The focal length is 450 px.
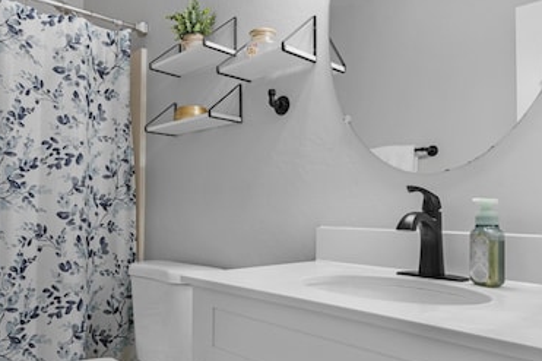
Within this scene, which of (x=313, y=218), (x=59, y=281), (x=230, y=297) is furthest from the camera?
(x=59, y=281)

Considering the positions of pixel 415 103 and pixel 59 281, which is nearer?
pixel 415 103

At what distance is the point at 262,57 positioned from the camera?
1.40m

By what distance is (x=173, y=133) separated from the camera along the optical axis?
1872 millimetres

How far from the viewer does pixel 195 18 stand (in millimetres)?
1668

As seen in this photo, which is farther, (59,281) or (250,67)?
(59,281)

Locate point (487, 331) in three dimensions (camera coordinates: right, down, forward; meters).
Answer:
(0.26, 0.19, 0.58)

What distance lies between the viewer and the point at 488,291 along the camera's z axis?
90 centimetres

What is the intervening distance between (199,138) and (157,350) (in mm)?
840

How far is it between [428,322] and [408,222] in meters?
0.39

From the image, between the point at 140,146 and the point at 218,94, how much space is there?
21.9 inches

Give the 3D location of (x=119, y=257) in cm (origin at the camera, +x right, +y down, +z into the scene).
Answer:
(-70, 35, 195)

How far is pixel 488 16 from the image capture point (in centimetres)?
109

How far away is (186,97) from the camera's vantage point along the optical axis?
190 cm

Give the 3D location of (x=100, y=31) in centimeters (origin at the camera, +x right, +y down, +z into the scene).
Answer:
(-77, -67, 194)

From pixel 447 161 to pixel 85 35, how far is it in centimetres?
155

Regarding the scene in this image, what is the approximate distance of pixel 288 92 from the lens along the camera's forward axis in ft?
4.87

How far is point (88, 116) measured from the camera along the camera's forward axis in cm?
187

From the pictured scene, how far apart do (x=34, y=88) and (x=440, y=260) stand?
1.60 meters

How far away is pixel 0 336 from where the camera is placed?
1588 mm

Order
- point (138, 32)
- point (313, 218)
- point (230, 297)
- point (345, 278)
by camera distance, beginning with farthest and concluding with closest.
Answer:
point (138, 32)
point (313, 218)
point (345, 278)
point (230, 297)

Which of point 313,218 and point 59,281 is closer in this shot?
point 313,218

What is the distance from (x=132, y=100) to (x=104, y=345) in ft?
3.76
